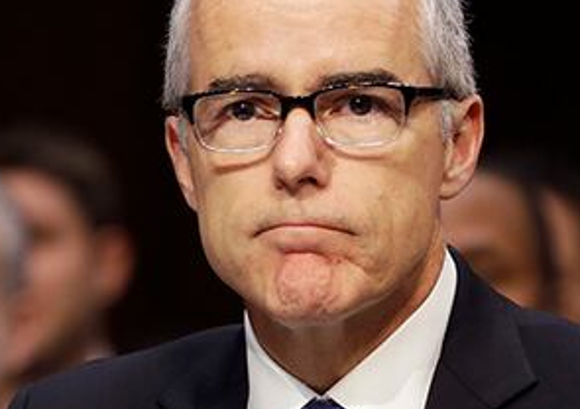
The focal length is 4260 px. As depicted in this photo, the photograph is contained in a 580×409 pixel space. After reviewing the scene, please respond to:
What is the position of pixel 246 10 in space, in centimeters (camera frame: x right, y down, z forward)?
(-4, -19, 425)

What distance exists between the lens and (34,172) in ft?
29.8

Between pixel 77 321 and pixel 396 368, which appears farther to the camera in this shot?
pixel 77 321

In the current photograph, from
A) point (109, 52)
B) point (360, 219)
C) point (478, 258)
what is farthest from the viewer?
point (109, 52)

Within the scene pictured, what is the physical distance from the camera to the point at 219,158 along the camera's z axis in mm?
4307

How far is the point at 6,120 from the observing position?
489 inches

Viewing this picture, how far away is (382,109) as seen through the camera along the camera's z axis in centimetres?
428

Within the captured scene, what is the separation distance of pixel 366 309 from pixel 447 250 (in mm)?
306

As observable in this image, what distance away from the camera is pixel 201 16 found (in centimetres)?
435

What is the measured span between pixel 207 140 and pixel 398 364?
32 cm

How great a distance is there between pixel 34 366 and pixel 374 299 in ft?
13.6

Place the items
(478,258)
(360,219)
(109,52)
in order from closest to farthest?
(360,219), (478,258), (109,52)

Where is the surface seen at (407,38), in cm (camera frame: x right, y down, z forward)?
(12, -17, 429)

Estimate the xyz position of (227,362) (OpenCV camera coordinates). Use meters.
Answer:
(-0.07, 0.17, 4.64)

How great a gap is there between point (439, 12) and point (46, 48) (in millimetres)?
8282

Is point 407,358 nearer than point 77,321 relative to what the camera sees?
Yes

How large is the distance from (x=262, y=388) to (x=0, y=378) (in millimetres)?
3268

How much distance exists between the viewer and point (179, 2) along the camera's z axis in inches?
176

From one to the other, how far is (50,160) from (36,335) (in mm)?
749

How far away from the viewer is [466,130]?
4.53m

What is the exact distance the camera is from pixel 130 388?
4668 mm

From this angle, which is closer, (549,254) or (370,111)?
(370,111)

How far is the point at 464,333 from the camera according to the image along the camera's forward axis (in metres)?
4.50
